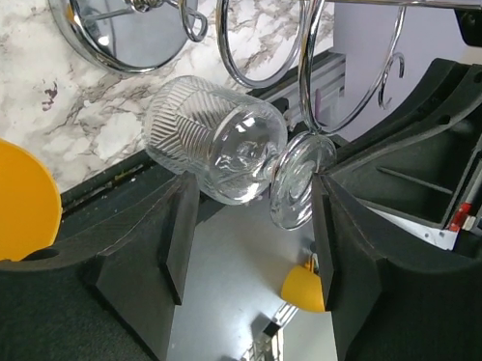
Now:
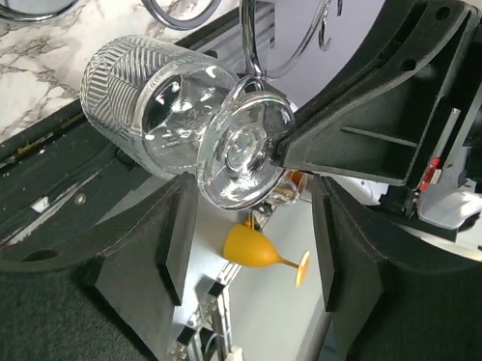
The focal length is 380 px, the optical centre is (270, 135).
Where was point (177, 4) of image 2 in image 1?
[255, 56]
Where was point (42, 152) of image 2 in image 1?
[133, 180]
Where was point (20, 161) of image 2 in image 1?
[116, 187]
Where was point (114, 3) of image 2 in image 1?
[203, 56]
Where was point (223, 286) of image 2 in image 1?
[278, 327]
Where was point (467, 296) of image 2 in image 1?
on the gripper
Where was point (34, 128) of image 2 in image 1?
[129, 160]
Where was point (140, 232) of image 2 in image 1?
on the gripper
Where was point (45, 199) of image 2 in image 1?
hidden
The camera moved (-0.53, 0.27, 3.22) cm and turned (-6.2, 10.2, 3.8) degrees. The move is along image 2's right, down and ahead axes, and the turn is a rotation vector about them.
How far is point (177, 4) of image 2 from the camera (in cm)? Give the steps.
In image 1: (255, 56)
Lens distortion: small
With the camera's turn undone = (255, 56) rotated by (6.2, -10.2, -3.8) degrees = (178, 13)
Disparity in y = 13 - 4 = 9 px, too small to triangulate
Estimated depth ~ 47.7 cm
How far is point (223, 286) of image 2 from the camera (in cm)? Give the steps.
In image 1: (278, 327)
Lens distortion: small
With the camera's turn undone = (278, 327) rotated by (6.2, -10.2, -3.8) degrees = (222, 281)
Disparity in y = 281 - 286 = -5 px, too small to triangulate
Estimated depth ~ 80.9 cm
